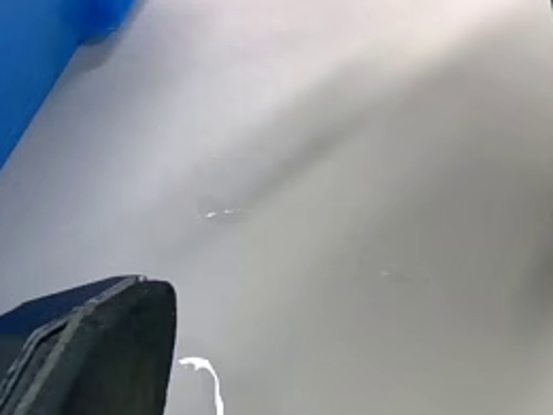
measured depth of pixel (x=524, y=394) (millimetres): 211
pixel (x=451, y=333) distance from lens (millimetres): 222
further back: pixel (x=124, y=294) or pixel (x=247, y=115): pixel (x=247, y=115)
pixel (x=396, y=224) observed depth (millimetres): 247
pixel (x=269, y=230) depth estimate (millimetres): 236
